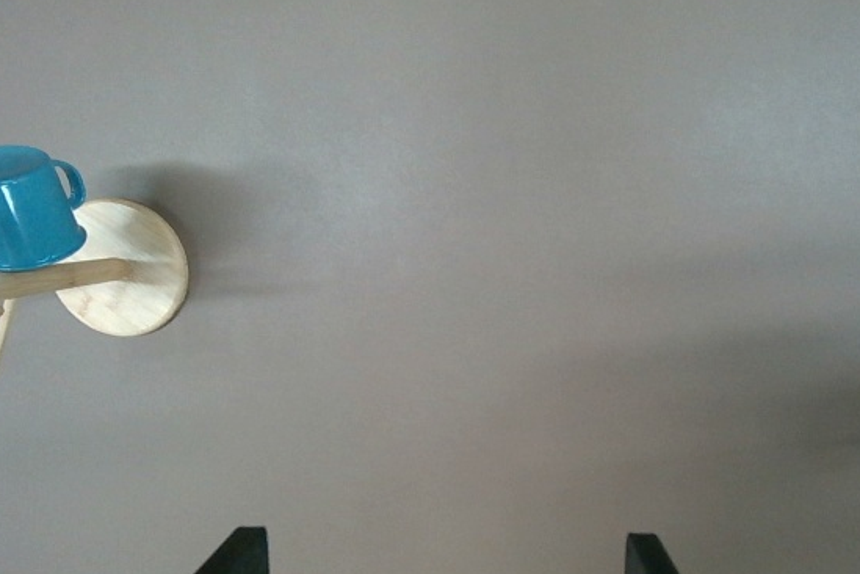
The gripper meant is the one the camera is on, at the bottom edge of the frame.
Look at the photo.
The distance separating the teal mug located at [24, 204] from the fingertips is 44.6 cm.
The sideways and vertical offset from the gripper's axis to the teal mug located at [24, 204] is 32.1 cm left and 13.3 cm up.
